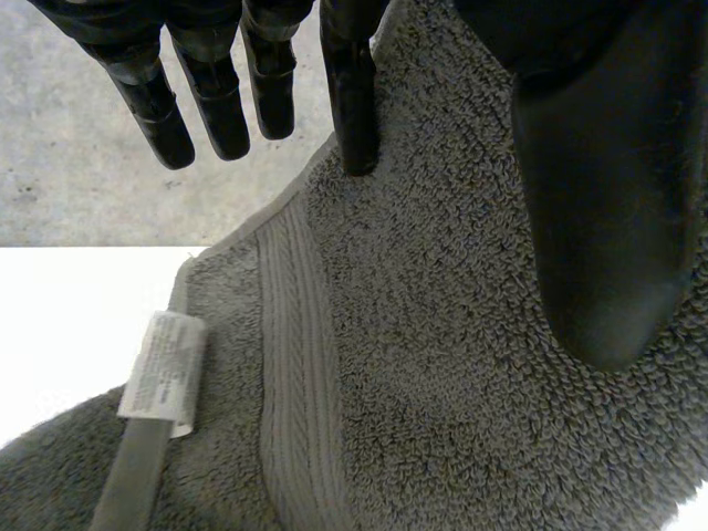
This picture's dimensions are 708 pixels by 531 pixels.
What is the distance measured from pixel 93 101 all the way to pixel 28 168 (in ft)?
0.416

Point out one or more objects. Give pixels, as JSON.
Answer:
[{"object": "towel", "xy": [420, 366]}, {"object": "white label", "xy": [164, 366]}]

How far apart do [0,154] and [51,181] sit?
62 millimetres

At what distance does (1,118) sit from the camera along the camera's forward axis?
52.4cm

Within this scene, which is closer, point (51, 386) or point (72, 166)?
point (51, 386)

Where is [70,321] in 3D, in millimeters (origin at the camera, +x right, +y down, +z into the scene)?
(-296, 54, 448)

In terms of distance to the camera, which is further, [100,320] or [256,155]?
[256,155]

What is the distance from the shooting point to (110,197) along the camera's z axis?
0.648 metres

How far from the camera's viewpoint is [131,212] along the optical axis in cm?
68.1

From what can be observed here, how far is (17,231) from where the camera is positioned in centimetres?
56.3

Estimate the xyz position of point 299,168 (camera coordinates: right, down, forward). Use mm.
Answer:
(-125, -224, 969)

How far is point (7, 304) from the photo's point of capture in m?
0.434

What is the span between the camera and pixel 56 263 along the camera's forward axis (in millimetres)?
554

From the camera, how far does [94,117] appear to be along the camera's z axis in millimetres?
605

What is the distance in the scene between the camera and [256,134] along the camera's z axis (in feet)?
2.773

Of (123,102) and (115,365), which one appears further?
(123,102)

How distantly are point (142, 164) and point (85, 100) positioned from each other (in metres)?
0.115

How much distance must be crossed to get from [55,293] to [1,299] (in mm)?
52
